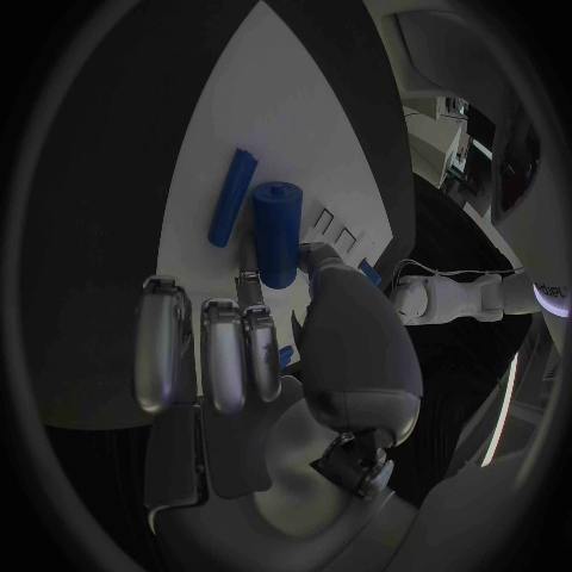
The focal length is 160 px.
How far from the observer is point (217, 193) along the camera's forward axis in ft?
0.302

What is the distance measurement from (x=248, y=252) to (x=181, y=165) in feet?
0.220

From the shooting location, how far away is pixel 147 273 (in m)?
0.093

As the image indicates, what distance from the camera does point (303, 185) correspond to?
12.1 centimetres

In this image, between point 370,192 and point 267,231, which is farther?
point 370,192

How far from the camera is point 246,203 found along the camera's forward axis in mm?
106

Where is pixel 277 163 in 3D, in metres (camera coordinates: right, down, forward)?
(-0.004, -0.068, 0.100)

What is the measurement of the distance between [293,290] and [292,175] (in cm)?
11.9

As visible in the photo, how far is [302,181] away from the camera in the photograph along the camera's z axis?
0.119 m

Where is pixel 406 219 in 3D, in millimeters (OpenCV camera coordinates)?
(300, -127, 306)

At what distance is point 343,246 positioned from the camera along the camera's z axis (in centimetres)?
17.4

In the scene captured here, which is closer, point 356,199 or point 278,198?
point 278,198

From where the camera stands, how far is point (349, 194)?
15.6cm

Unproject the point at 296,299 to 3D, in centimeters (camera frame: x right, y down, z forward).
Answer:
(1.9, 1.6, 22.3)

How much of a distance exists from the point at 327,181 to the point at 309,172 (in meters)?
0.024

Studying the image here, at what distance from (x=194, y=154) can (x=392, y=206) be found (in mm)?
292

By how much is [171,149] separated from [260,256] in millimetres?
81

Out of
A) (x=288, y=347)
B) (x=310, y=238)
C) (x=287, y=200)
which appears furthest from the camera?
(x=288, y=347)

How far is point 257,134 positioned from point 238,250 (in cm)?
7.2

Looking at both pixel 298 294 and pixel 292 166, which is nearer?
pixel 292 166

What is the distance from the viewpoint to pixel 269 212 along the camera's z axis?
90mm

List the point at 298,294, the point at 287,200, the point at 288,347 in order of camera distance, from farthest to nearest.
the point at 288,347, the point at 298,294, the point at 287,200

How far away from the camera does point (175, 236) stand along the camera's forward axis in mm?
91
